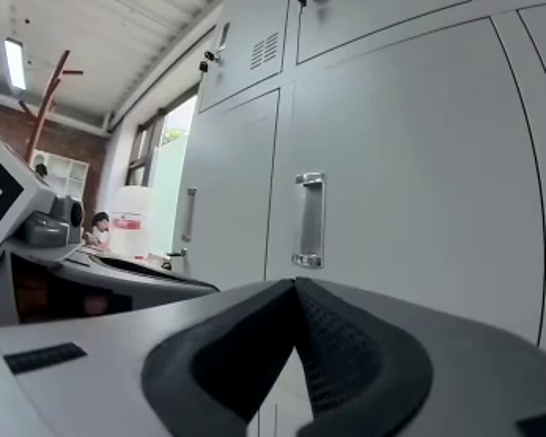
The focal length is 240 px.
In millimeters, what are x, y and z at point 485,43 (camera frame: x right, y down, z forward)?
(204, -157, 134)

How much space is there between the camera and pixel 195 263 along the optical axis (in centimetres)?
43.8

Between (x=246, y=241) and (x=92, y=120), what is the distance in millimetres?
4782

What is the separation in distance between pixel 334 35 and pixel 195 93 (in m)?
2.47

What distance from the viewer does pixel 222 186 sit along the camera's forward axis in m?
0.40

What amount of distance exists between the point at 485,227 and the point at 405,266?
0.250 ft

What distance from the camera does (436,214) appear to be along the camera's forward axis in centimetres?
17.9

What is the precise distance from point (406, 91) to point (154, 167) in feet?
10.32

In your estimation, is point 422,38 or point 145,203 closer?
point 422,38

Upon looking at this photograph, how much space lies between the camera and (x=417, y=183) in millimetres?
191

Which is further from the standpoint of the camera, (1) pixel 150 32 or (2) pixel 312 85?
(1) pixel 150 32

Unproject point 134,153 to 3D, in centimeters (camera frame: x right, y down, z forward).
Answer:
(-222.6, -94.8, 343.6)

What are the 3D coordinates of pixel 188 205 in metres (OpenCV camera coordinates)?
(-0.174, -0.024, 0.480)

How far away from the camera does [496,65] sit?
5.16 inches

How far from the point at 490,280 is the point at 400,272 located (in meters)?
0.08

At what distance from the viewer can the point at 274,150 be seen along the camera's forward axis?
322 millimetres

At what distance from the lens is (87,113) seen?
136.31 inches

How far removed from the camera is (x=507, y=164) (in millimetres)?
137

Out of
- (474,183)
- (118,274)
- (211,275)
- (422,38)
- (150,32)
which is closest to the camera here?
(118,274)

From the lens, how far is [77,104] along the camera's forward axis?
3.23 m

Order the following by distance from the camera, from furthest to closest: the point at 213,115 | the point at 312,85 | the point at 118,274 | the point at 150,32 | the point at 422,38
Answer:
1. the point at 150,32
2. the point at 213,115
3. the point at 312,85
4. the point at 422,38
5. the point at 118,274

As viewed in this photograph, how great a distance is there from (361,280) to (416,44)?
0.848 ft

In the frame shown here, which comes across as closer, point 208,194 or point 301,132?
point 301,132
